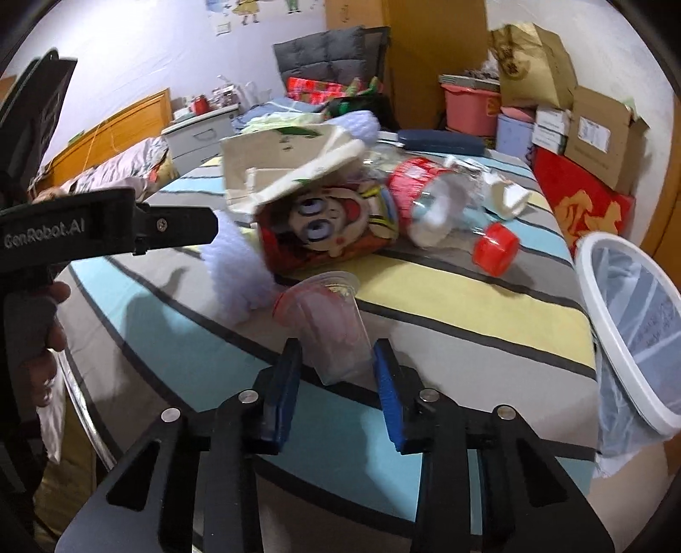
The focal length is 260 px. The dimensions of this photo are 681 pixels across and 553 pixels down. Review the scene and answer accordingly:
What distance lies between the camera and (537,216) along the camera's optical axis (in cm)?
20.9

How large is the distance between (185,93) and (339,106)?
121.7 centimetres

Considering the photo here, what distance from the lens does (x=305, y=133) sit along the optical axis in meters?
0.147

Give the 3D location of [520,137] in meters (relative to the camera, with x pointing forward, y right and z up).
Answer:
(0.647, 0.664, 0.516)

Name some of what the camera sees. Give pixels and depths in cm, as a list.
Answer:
- cartoon-printed can [328, 230]: 14.3 cm

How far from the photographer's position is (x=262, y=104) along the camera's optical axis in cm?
84.4

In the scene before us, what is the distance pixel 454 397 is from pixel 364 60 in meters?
0.941

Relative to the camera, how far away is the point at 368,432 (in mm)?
100

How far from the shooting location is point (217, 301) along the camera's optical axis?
0.541 ft

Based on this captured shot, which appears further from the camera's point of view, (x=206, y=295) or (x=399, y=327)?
(x=206, y=295)

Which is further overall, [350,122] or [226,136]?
[226,136]

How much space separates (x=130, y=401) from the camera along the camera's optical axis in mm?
110

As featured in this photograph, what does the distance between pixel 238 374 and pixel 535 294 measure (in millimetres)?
193

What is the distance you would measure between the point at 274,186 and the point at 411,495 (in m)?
0.158

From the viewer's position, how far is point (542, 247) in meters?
0.174

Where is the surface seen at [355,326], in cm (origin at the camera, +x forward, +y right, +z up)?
(11.9, 1.0, -2.0)

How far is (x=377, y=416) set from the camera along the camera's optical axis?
0.344ft
